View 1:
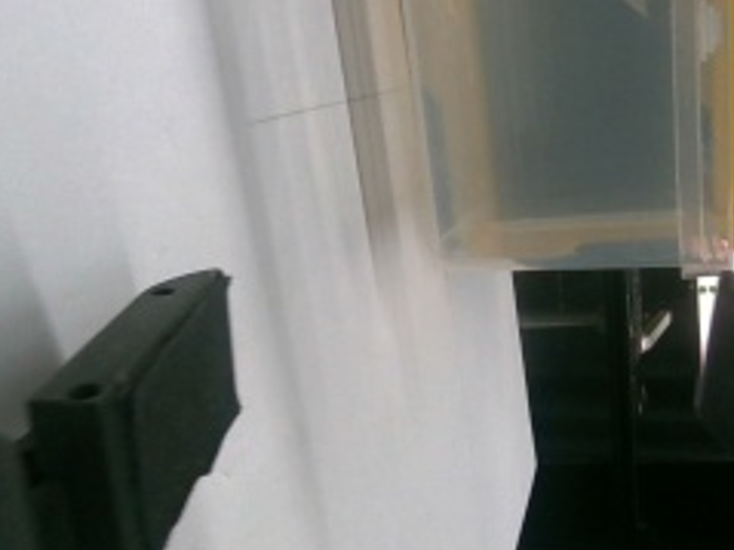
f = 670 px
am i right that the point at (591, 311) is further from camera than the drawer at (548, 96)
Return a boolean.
true
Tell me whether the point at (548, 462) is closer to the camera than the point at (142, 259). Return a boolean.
false
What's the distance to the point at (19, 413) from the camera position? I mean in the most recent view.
approximately 9.6 cm
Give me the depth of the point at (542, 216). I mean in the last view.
approximately 26.3 cm
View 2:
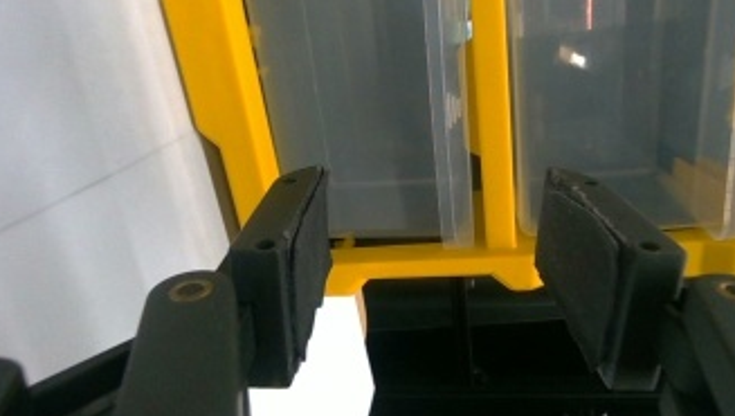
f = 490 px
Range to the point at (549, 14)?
approximately 16.2 cm
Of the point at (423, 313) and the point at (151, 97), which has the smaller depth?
the point at (151, 97)
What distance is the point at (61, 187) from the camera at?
approximately 13.3 cm
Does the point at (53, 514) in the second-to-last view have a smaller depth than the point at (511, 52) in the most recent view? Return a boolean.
true
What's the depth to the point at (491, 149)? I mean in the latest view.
approximately 17.9 cm
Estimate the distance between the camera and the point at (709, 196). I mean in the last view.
approximately 17.3 cm
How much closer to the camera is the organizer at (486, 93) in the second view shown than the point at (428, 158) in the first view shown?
9.9 cm
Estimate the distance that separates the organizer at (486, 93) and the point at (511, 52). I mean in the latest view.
approximately 1.6 cm
